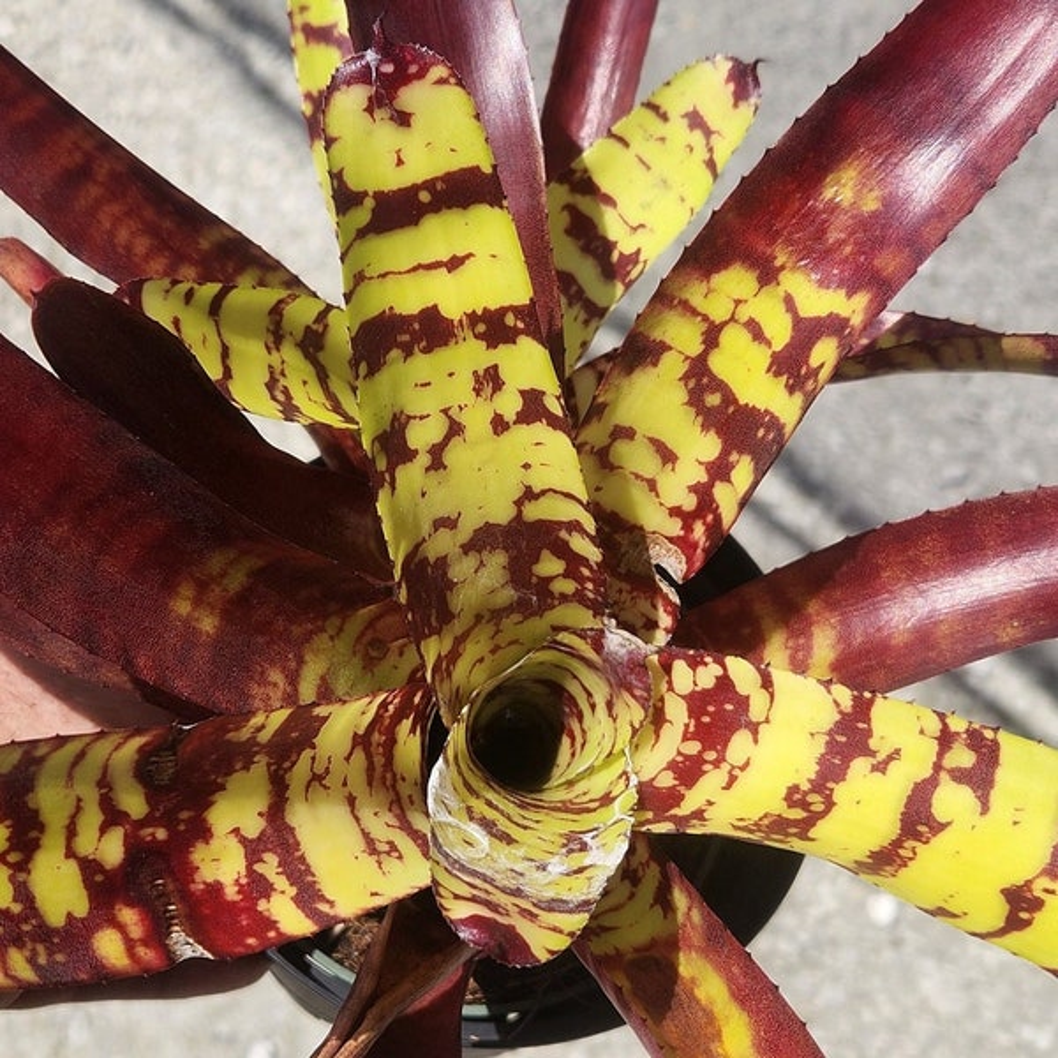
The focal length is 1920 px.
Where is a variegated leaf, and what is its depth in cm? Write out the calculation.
Position in the image: (452, 376)
Edges: (388, 48), (510, 662)
Span in pixels = sqrt((510 - 388)**2 + (662 - 48)**2) = 626 px
Actual span ~ 12.9 cm
Distance = focal length * actual span / span in pixels = 1920 * 12.9 / 626 = 39.6 cm
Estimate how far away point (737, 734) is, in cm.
39.5
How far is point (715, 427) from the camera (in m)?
0.45
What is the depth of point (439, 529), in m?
0.38
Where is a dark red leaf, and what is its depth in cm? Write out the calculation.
Position in the image: (200, 424)
Edges: (37, 300), (390, 572)
Span in pixels = sqrt((390 - 37)**2 + (572 - 300)**2) = 446 px
Actual span ~ 12.4 cm
Distance = focal length * actual span / span in pixels = 1920 * 12.4 / 446 = 53.4 cm
